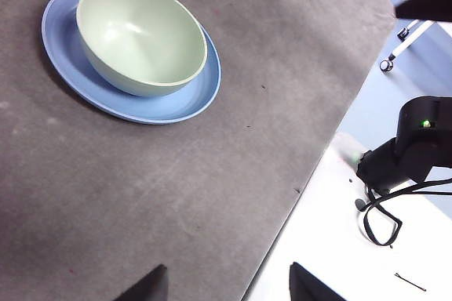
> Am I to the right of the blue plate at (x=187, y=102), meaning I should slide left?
yes
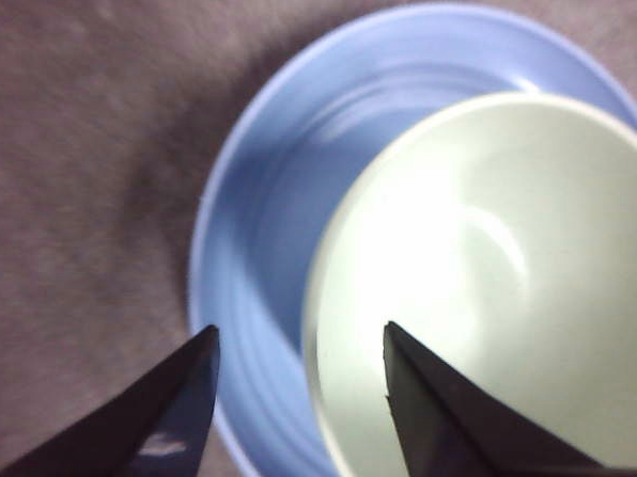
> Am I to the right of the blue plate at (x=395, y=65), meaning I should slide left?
no
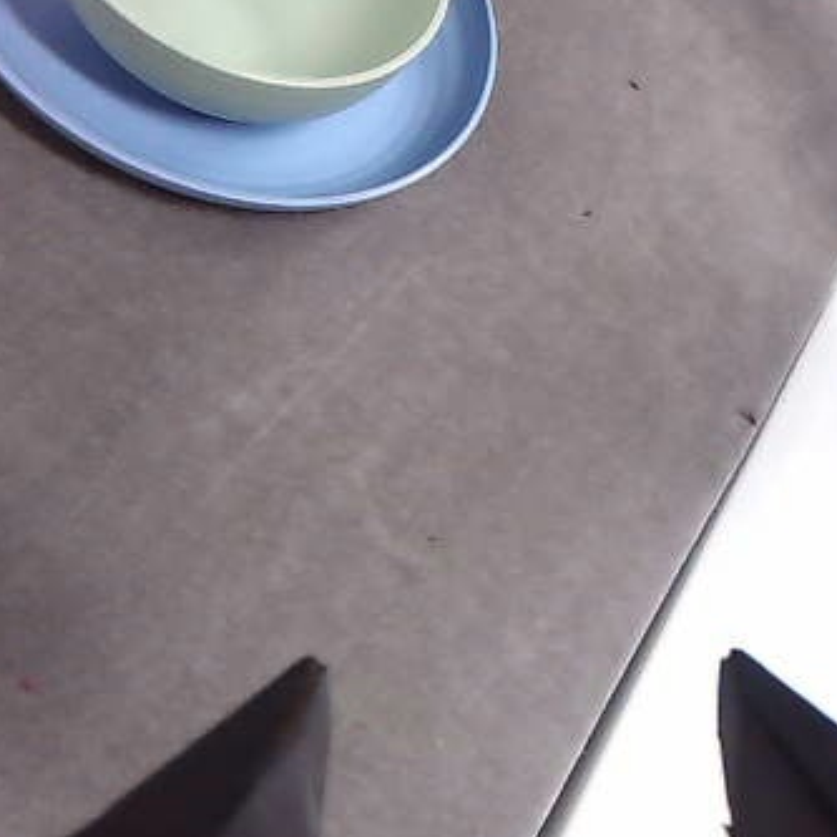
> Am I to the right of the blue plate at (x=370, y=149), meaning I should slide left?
yes
